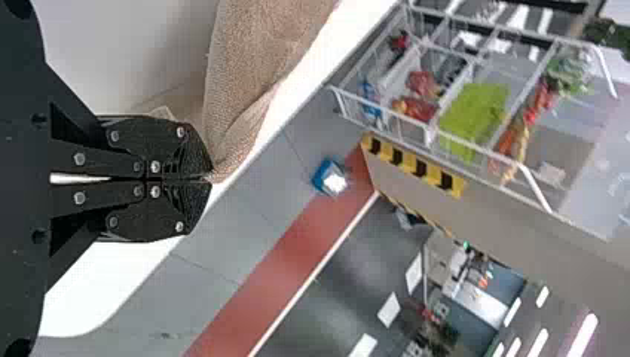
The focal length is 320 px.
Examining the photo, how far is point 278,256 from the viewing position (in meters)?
2.321

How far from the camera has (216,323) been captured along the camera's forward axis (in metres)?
2.116

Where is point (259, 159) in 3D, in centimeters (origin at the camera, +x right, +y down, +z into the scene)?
(-31.8, -9.1, 169.7)

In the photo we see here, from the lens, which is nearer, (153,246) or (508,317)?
(153,246)

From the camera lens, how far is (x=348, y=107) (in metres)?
1.922

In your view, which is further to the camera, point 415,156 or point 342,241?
point 342,241

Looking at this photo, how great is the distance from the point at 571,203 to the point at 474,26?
1.108 metres

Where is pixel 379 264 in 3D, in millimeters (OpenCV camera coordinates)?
(841, 1223, 4543)

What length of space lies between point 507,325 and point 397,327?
4.723m

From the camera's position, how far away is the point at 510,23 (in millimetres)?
4091

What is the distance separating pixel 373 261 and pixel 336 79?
295.5 cm

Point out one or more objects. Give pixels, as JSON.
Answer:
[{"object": "towel", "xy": [253, 67]}]

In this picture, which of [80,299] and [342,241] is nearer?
[80,299]

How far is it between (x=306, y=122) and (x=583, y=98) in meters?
1.671

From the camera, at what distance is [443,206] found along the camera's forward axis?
2390 mm

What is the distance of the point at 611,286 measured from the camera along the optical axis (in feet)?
5.850

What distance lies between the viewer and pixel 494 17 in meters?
3.493

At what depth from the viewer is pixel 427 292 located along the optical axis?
404.74 inches
